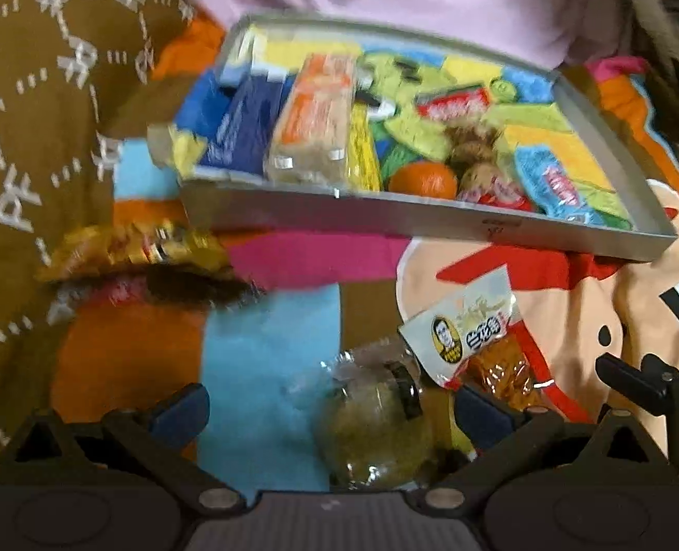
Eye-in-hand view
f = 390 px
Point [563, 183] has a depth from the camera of 23.9 centimeters.
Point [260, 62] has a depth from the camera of 27.7 centimeters.
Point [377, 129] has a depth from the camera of 25.7 centimeters.
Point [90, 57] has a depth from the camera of 18.3 centimeters.
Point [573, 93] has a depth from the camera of 32.6 centimeters.
